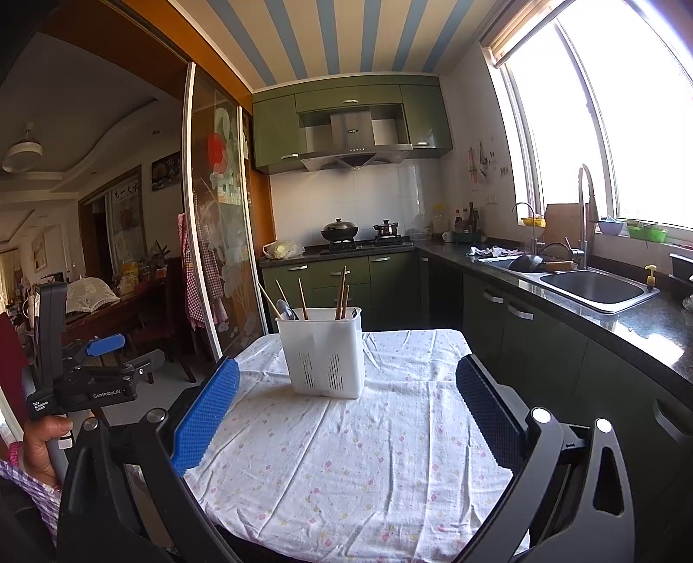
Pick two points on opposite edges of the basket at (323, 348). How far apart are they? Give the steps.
True size ≈ 16.3 cm
Edge pixels: (319, 308), (322, 395)
Size in the image = sqrt((322 - 319)^2 + (395 - 308)^2) = 87 px
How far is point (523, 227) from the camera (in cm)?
135.6
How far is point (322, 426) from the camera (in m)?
0.385
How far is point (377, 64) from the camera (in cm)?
167.5
